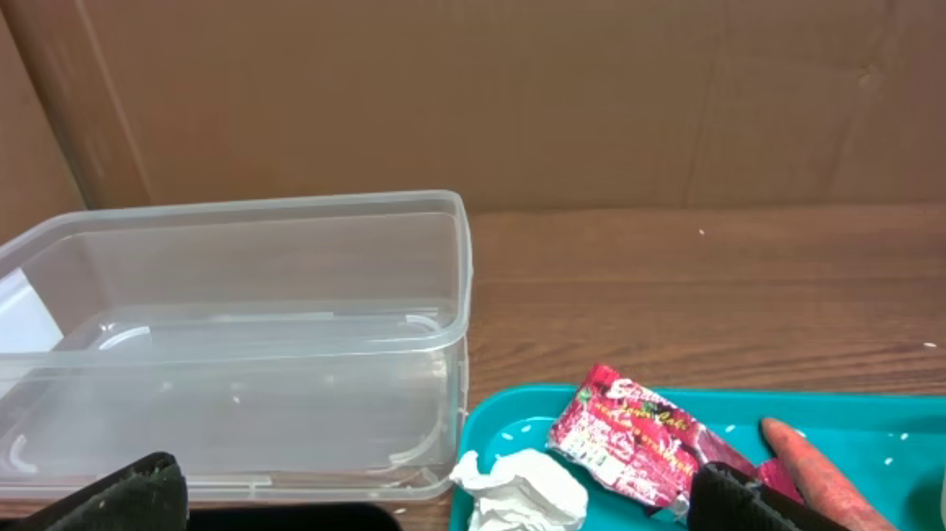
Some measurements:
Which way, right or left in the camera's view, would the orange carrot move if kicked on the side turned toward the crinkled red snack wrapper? right
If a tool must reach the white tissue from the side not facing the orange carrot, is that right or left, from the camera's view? left
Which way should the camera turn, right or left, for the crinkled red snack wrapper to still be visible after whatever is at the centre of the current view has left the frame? right
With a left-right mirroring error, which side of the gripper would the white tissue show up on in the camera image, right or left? left
